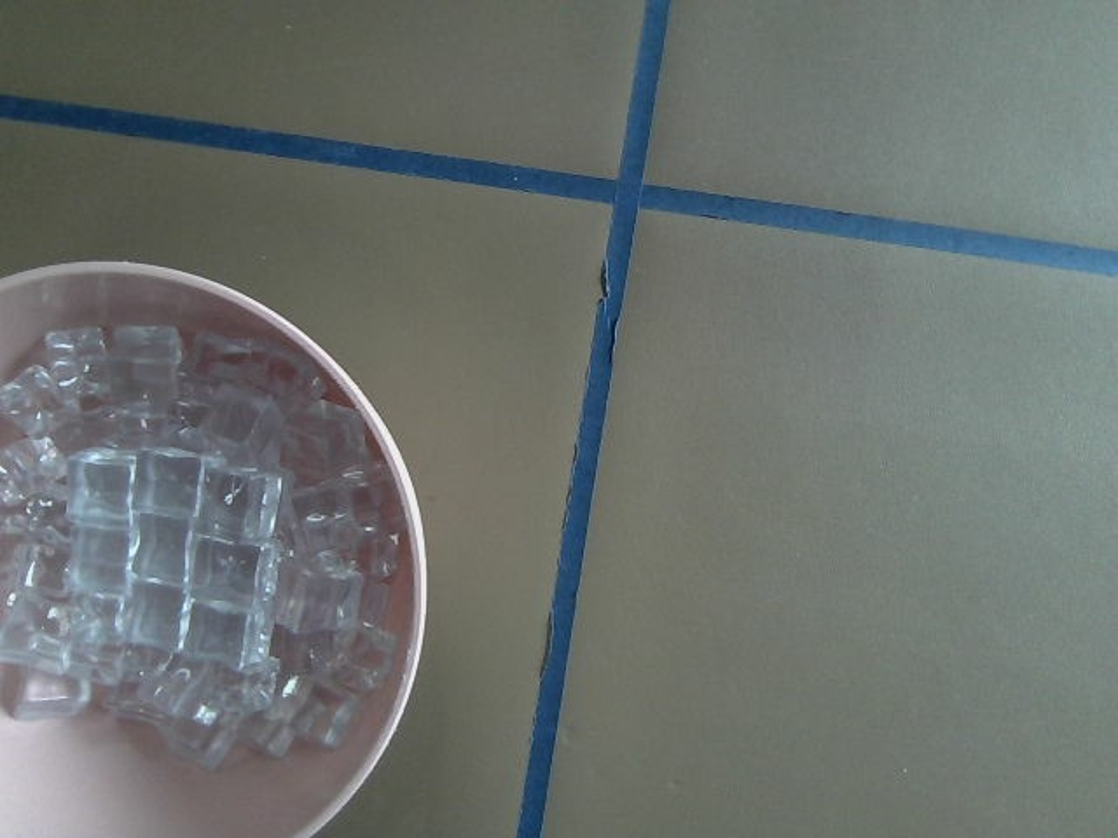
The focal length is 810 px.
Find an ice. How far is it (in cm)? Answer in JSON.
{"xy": [28, 397], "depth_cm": 29.8}
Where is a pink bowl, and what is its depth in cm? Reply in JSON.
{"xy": [91, 776], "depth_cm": 30.1}
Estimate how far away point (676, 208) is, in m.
0.338
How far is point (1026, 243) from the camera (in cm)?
33.4
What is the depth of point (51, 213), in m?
0.347
